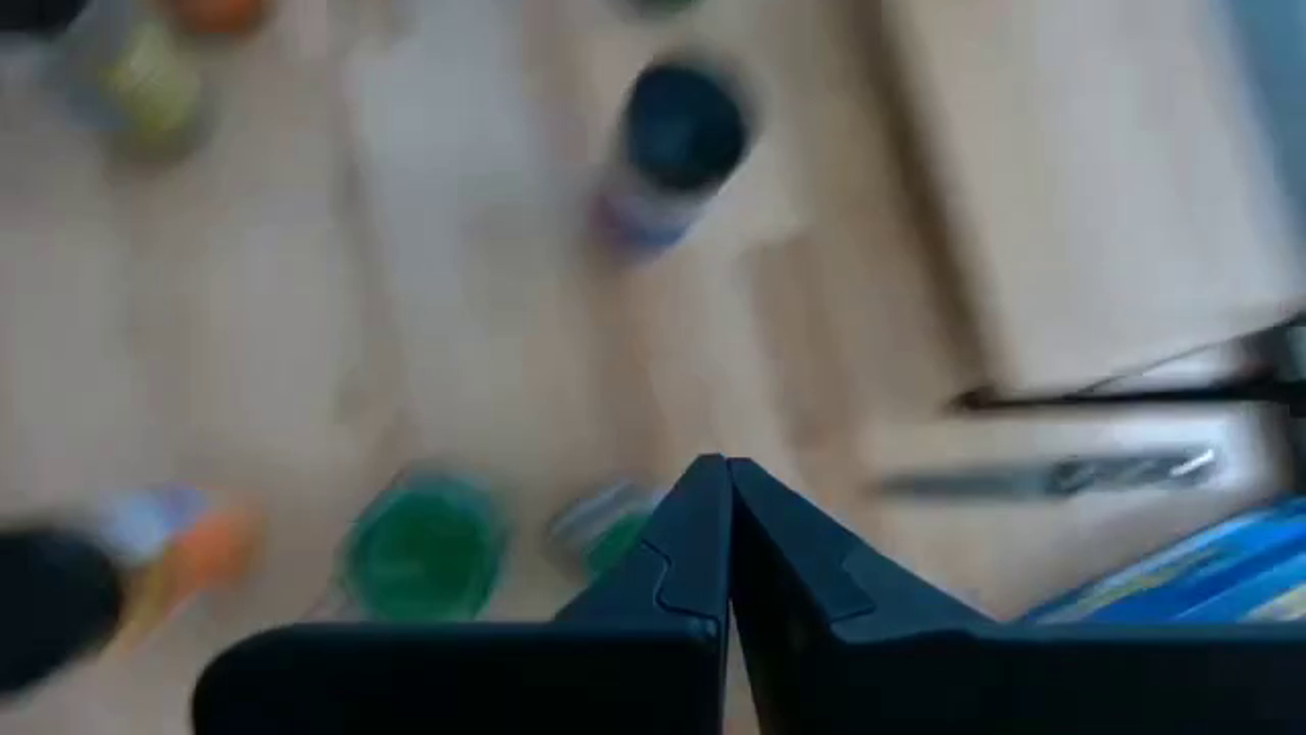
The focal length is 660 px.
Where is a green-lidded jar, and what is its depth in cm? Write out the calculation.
Position in the image: (429, 537)
Endpoints: (352, 531), (501, 566)
Apparent size = √((501 − 352)² + (566 − 531)²) = 153 px
Physical size ≈ 4.3 cm
Distance from the camera = focal length × physical size ÷ apparent size = 660 × 4.3 ÷ 153 = 18.5 cm
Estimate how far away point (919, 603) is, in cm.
6.0
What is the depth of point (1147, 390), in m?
0.360
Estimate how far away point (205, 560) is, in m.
0.232
